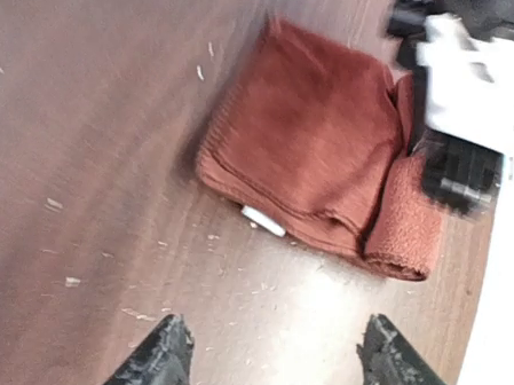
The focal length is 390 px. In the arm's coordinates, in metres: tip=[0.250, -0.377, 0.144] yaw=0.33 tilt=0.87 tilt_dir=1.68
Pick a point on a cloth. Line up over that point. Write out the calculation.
Cloth: pixel (308, 133)
Going straight down, the gripper lands at: (217, 312)
Offset right in the picture ≈ 0.058 m
Offset up in the picture ≈ 0.121 m
Picture right, in the arm's axes = (cos(yaw), sin(yaw)) = (cos(0.33), sin(0.33)) = (0.946, 0.324)
Picture up, in the arm's axes = (-sin(yaw), cos(yaw)) = (-0.324, 0.946)
Move = offset right × picture right + offset up × picture up = 0.058 × (0.946, 0.324) + 0.121 × (-0.324, 0.946) = (0.016, 0.133) m
Goal = tip + move = (0.250, -0.377) + (0.016, 0.133) = (0.266, -0.244) m
Distance to move = √(0.016² + 0.133²) = 0.134 m
Lined up to begin with (within 0.02 m)? 0.134 ≥ 0.02, so no
